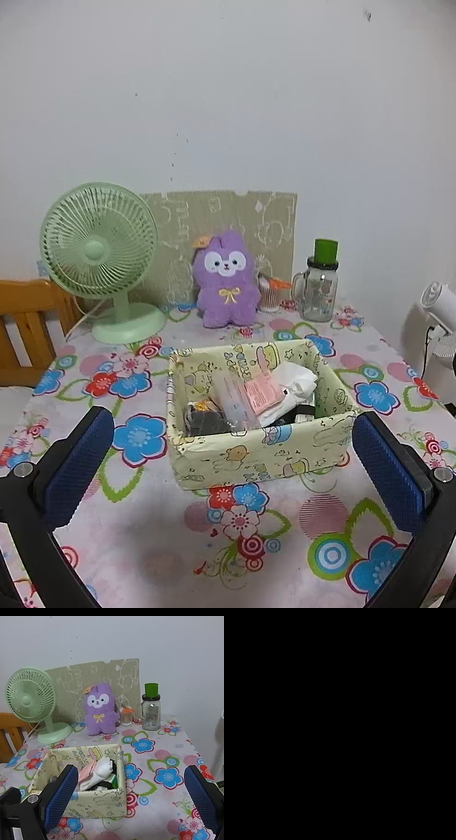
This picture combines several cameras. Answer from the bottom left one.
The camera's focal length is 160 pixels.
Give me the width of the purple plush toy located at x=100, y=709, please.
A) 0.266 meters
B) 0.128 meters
B
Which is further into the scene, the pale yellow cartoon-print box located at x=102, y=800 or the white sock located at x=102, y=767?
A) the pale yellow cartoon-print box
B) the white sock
B
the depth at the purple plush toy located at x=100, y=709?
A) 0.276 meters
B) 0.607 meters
B
